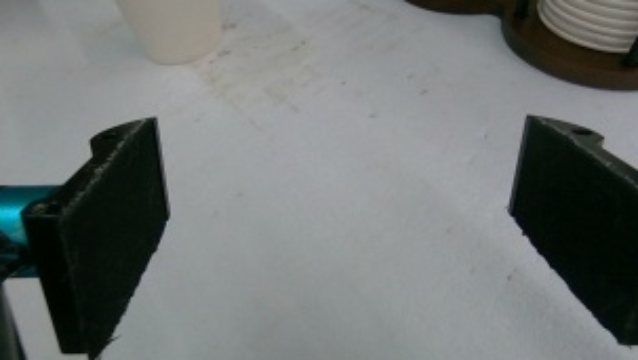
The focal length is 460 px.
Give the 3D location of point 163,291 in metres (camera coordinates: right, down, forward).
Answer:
(-0.064, 0.045, 0.185)

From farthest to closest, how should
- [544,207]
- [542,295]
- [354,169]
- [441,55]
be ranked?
[441,55] > [354,169] > [542,295] > [544,207]

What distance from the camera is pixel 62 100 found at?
0.27 m

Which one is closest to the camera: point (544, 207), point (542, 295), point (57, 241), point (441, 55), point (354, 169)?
point (57, 241)

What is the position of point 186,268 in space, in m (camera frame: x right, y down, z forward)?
(-0.056, 0.037, 0.191)

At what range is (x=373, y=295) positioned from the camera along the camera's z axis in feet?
0.58

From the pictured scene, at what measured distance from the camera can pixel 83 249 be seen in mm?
71

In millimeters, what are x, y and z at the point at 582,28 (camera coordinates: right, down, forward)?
(136, -78, 238)

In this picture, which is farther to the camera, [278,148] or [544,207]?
[278,148]

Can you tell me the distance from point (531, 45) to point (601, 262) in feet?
0.65

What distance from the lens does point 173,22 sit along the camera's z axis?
0.850 feet

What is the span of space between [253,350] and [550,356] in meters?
0.10

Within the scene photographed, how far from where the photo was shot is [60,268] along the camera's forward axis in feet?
0.22

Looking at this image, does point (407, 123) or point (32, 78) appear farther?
point (32, 78)

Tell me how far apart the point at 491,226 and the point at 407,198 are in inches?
1.42

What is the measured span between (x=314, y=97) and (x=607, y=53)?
0.15 m

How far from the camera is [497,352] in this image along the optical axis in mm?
160

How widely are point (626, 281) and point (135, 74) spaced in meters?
0.28

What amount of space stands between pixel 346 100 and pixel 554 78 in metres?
0.11

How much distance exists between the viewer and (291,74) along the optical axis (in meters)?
0.27

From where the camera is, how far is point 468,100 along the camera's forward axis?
0.791 ft

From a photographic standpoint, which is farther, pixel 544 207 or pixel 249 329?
pixel 249 329

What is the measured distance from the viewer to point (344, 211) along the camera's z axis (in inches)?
7.98
